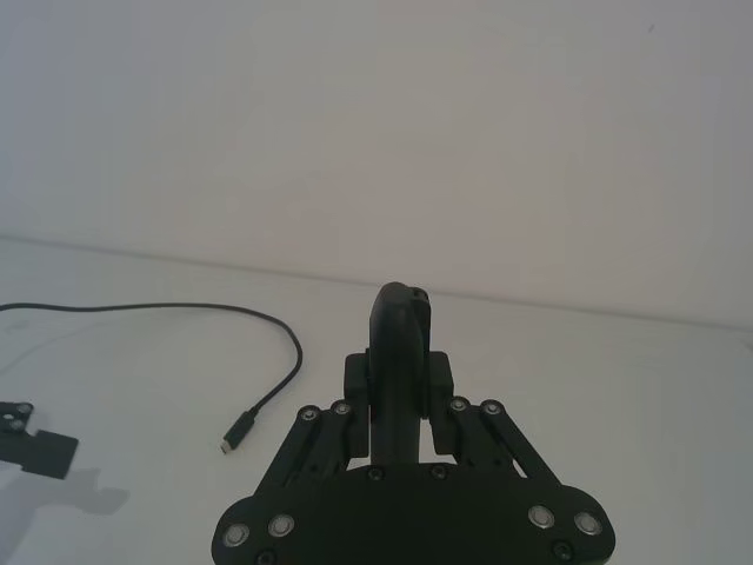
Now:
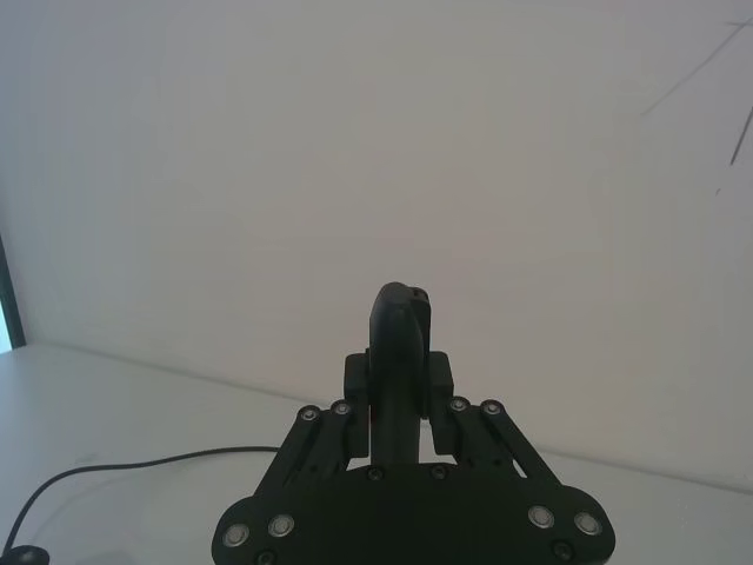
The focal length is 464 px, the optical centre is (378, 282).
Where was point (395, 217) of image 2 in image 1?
[336, 61]
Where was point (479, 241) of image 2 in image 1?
[422, 86]
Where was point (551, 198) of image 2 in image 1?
[495, 36]
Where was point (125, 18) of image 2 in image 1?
out of view
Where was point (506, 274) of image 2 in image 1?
[449, 121]
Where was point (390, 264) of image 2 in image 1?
[331, 115]
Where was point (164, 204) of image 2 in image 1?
[72, 52]
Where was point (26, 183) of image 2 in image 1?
out of view
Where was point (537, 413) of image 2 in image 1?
[475, 263]
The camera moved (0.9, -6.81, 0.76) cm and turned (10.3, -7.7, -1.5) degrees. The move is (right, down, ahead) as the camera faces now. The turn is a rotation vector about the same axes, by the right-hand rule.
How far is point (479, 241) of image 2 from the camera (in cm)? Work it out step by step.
Match in image 1: (422, 86)
Lens distortion: small
Corrected for the turn = (422, 86) rotated by (-10.3, 7.7, 1.5) degrees = (486, 177)
Parallax in y = 177 - 241 = -64 px
Pixels from centre = 177 - 282 = -105 px
Depth = (focal length * move down - pixels from centre * move ahead) / parallax = (464 * (-6.81) - (-105) * 0.76) / (-64) = (-3159.84 - (-79.8)) / (-64) = -3080.04 / (-64) = 48.1 cm
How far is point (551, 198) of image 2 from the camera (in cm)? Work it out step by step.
Match in image 1: (495, 36)
Lens distortion: small
Corrected for the turn = (495, 36) rotated by (-10.3, 7.7, 1.5) degrees = (558, 130)
Parallax in y = 130 - 198 = -68 px
Pixels from centre = 130 - 282 = -152 px
Depth = (focal length * move down - pixels from centre * move ahead) / parallax = (464 * (-6.81) - (-152) * 0.76) / (-68) = (-3159.84 - (-115.52)) / (-68) = -3044.32 / (-68) = 44.8 cm
